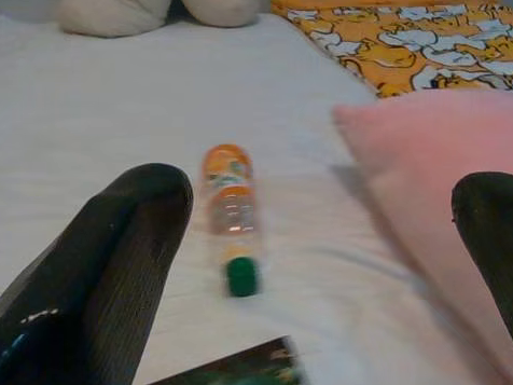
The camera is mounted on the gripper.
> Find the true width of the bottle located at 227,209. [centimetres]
I'd estimate 4.6 centimetres.
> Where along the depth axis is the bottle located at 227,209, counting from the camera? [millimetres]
About 424 millimetres.
